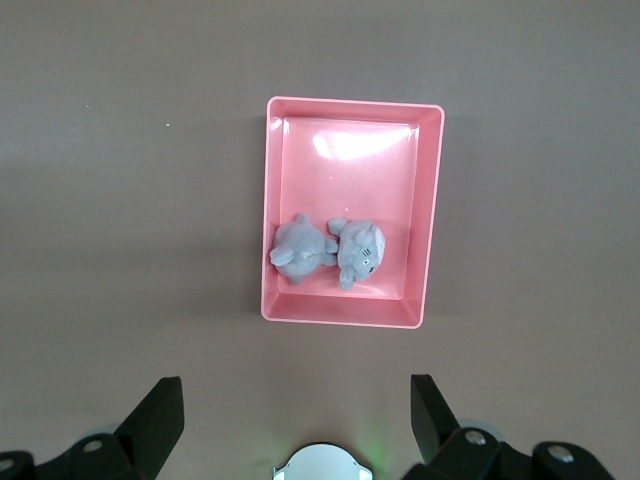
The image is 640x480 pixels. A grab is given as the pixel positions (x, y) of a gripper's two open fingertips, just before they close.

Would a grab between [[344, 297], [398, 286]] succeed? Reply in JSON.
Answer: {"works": false, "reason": "misses"}

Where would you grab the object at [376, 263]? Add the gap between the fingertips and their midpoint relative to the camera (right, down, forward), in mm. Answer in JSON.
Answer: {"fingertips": [[333, 258], [389, 244]], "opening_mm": 90, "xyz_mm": [61, 15, 610]}

